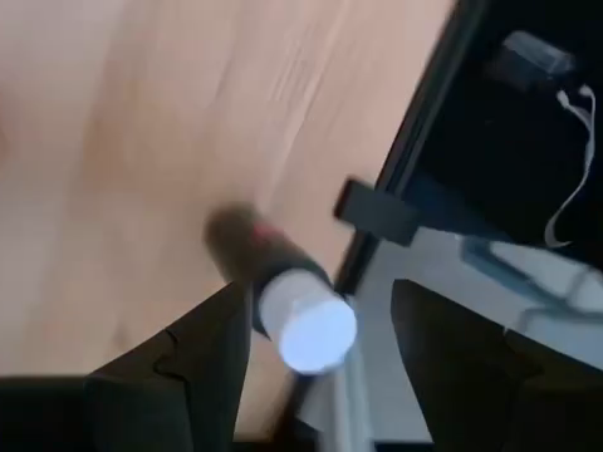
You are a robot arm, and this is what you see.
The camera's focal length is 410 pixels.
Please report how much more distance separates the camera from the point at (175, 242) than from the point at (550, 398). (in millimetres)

The point at (175, 242) is 155 millimetres farther back.

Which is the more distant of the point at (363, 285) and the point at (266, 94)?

The point at (363, 285) is deeper.

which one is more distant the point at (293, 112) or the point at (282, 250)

I'd go with the point at (293, 112).

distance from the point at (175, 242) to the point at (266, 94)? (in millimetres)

Straight line: 88 millimetres.

